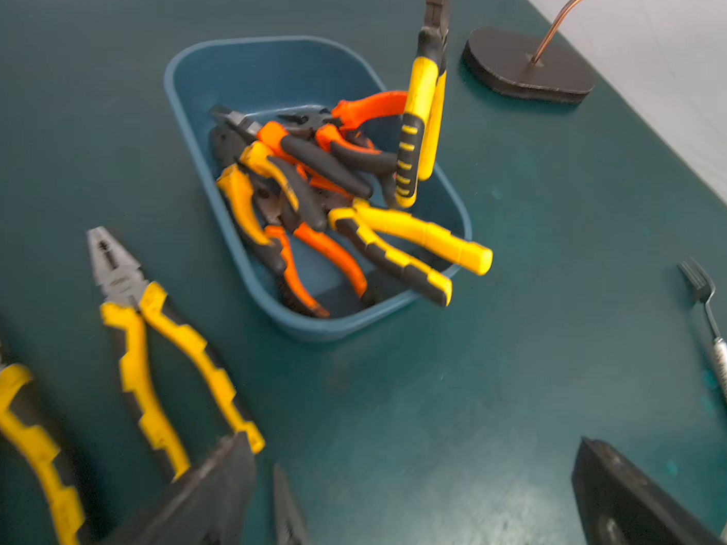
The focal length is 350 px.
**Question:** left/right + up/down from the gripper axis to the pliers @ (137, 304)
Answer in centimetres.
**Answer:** 17 centimetres to the left; 3 centimetres down

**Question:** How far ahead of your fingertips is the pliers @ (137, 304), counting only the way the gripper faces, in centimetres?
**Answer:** 12 centimetres

